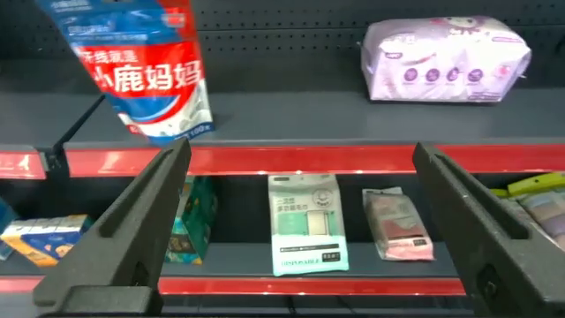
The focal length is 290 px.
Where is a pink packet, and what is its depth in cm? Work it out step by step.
Location: (397, 225)
Edges: (372, 232), (419, 218)
Apparent span = √((419 - 372)² + (232 - 218)²) = 49 px
Actual span ≈ 12.8 cm
Distance = focal length × actual span / apparent span = 290 × 12.8 / 49 = 75.8 cm
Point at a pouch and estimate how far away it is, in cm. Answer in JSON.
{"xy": [141, 74], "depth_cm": 35.1}
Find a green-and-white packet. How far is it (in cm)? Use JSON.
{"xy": [306, 224], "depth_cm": 71.5}
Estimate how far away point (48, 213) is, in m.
0.830
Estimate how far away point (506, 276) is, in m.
0.074
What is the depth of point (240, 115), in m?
0.463
